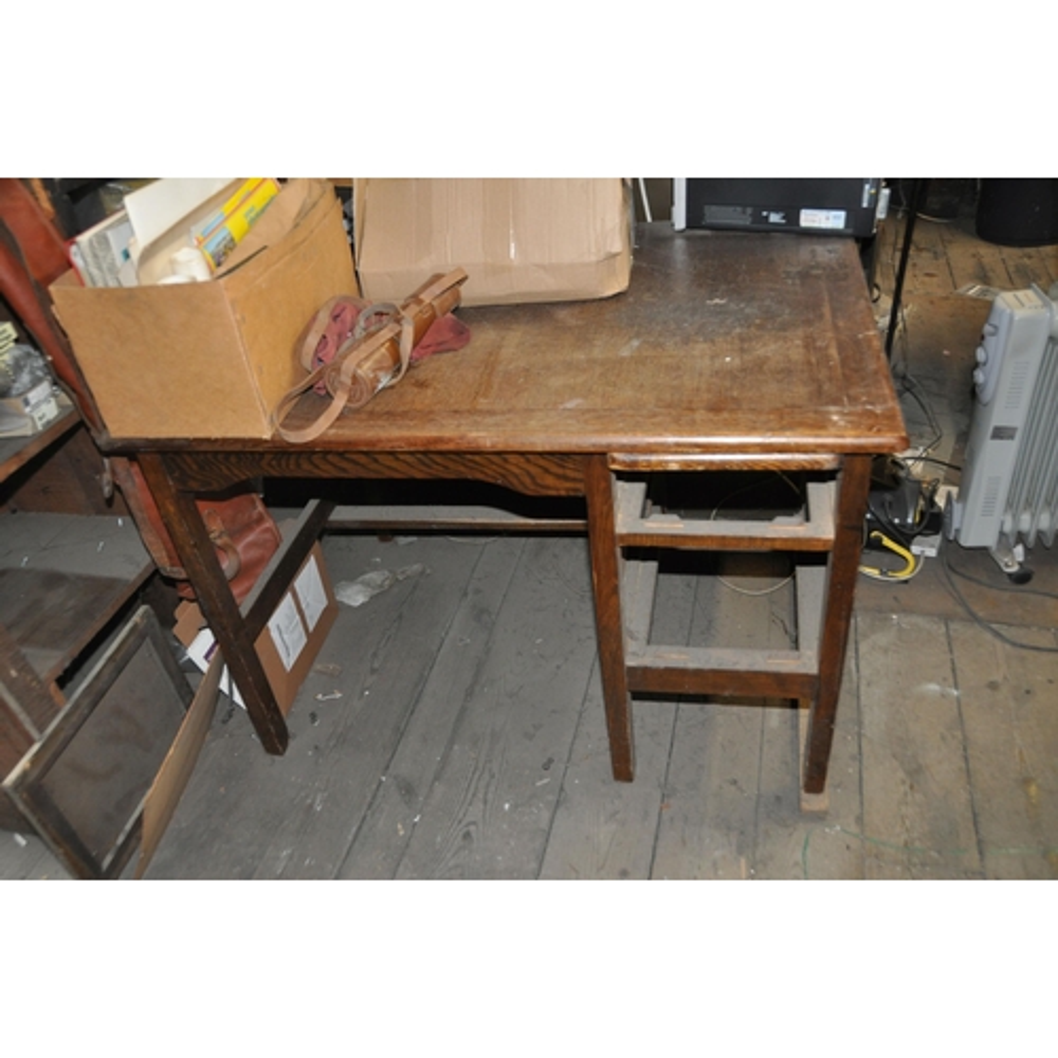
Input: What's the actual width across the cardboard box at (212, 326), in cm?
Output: ~35 cm
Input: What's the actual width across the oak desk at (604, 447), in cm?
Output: ~119 cm
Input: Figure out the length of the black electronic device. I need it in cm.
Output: ~38 cm
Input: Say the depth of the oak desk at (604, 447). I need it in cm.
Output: ~212 cm
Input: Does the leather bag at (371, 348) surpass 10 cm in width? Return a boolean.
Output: True
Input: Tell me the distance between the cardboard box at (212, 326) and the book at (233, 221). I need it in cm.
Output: ~26 cm
